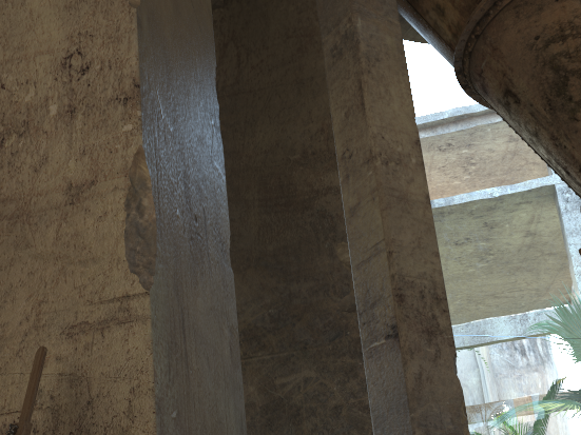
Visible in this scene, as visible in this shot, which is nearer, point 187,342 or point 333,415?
point 187,342

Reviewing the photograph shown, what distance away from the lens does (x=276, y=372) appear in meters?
6.55

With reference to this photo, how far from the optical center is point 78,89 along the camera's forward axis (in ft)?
11.4

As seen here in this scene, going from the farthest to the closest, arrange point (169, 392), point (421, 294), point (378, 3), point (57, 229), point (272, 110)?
point (272, 110)
point (378, 3)
point (421, 294)
point (57, 229)
point (169, 392)

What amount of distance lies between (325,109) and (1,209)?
4.30m

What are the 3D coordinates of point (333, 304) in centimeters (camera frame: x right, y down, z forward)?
(31, 63, 667)

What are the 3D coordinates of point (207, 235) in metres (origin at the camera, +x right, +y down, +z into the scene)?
(-0.35, 0.08, 3.92)

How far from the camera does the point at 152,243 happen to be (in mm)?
3233

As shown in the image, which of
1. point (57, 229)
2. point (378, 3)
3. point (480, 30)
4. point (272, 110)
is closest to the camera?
point (57, 229)

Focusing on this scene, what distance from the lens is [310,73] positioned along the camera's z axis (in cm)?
753

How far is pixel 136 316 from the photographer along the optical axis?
3030 mm

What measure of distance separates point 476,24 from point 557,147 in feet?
3.13

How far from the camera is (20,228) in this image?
3291mm

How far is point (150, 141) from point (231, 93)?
4.29 m

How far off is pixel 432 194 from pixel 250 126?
135ft

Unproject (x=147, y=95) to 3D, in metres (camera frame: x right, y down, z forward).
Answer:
(-0.54, -0.45, 3.49)

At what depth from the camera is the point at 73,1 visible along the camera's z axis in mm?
3667

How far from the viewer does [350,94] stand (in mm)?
4954

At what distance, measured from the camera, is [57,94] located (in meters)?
3.50

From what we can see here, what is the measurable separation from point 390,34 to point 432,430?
7.15 feet

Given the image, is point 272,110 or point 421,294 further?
point 272,110

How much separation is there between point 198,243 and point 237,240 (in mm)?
3308
